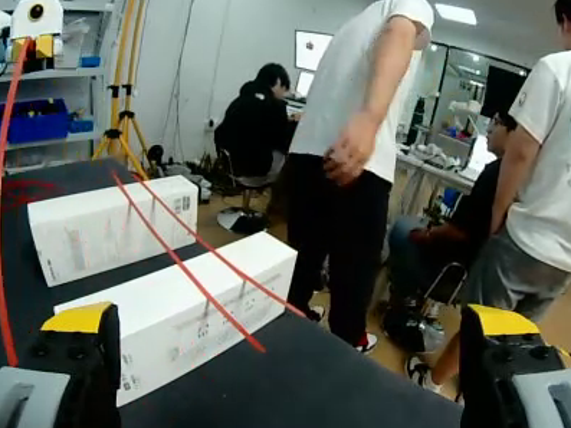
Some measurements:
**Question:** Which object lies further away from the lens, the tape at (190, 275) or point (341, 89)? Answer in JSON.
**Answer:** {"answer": "point (341, 89)"}

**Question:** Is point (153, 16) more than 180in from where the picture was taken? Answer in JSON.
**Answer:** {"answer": false}

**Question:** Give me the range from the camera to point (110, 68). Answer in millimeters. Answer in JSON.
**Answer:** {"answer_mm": 1550}

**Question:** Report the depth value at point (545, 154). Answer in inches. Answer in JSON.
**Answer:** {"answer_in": 22.7}

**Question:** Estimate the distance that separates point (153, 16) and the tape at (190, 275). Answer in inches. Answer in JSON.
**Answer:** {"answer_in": 100.5}

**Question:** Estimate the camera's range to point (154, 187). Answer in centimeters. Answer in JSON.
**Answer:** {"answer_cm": 44.8}

